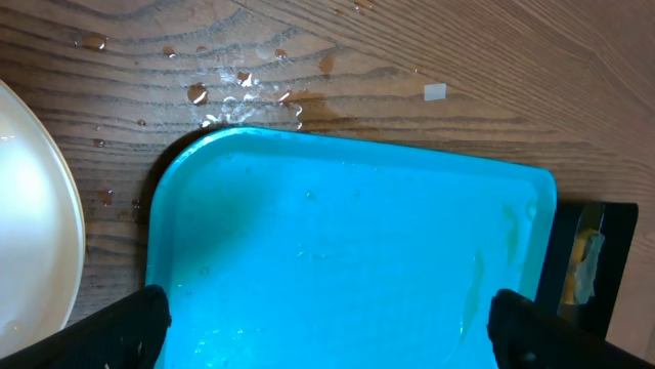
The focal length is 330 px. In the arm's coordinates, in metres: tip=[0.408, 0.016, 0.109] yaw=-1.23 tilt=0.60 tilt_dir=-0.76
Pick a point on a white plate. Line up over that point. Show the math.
White plate: pixel (42, 219)
Spot straight below the gripper: (223, 209)
Offset right in the picture: about -0.079 m
Offset up in the picture: about 0.008 m, after correcting for the viewing angle (in raw pixels, the point is below the landing spot)
Picture right, in the arm's axes = (cos(yaw), sin(yaw)) = (cos(-1.23), sin(-1.23)) = (0.334, -0.942)
Picture up, in the arm's axes = (-sin(yaw), cos(yaw)) = (0.942, 0.334)
Move = offset right * picture right + offset up * picture up = -0.079 * (0.334, -0.942) + 0.008 * (0.942, 0.334) = (-0.019, 0.077) m
Goal = tip + move = (0.408, 0.016) + (-0.019, 0.077) = (0.389, 0.093) m
Length of the move = sqrt((-0.019)^2 + 0.077^2) = 0.079 m
Lined up before moving (within 0.02 m)? 0.079 >= 0.02, so no
